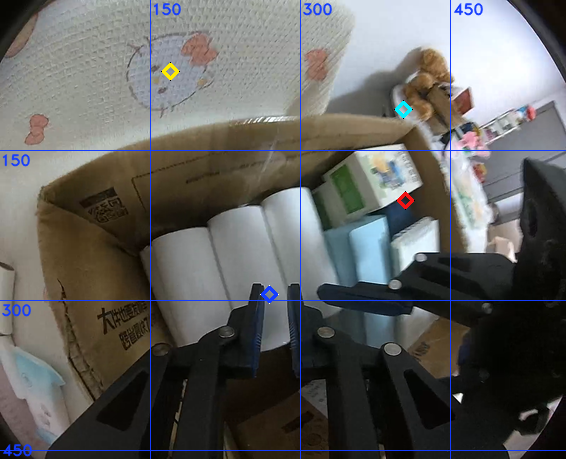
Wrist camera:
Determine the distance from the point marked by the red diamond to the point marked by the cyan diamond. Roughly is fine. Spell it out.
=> forty-five centimetres
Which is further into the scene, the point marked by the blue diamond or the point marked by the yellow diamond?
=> the point marked by the yellow diamond
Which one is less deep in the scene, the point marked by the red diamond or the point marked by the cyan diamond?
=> the point marked by the red diamond
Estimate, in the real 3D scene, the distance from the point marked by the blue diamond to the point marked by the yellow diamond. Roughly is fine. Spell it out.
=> twenty-six centimetres
